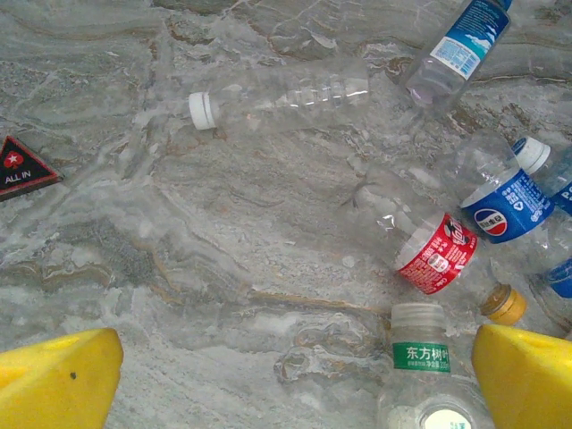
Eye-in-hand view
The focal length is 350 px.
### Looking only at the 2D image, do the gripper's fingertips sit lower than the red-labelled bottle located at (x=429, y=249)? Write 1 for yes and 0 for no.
1

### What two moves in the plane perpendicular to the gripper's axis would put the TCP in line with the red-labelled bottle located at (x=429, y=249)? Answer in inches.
right: 3.8 in, then down: 2.4 in

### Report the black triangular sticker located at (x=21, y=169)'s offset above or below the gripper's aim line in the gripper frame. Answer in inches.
down: 0.8 in

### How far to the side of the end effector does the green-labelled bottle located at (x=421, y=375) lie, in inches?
right: 3.5 in

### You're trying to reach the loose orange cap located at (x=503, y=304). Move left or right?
right

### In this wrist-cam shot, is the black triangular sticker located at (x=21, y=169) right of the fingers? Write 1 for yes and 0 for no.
0

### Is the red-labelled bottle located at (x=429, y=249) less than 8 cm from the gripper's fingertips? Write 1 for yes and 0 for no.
0

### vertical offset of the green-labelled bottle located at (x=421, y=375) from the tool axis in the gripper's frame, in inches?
down: 5.3 in

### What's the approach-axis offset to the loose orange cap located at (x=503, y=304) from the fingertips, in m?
roughly 0.142 m

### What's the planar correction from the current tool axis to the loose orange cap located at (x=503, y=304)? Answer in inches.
right: 6.3 in, then down: 4.1 in

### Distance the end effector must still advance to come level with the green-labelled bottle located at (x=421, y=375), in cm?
roughly 10.4 cm

